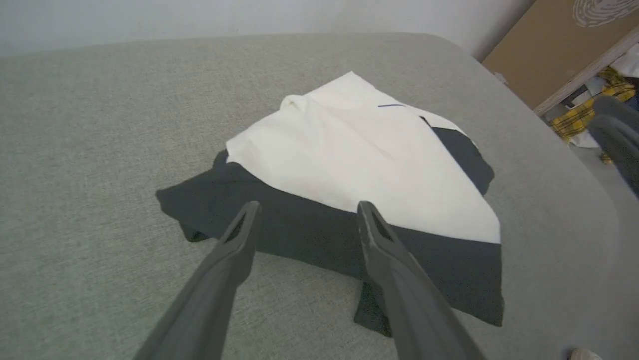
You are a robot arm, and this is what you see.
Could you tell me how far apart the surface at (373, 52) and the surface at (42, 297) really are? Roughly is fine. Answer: 45 centimetres
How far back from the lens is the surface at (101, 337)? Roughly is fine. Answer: 12 centimetres
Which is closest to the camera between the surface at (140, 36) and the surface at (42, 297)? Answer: The surface at (42, 297)
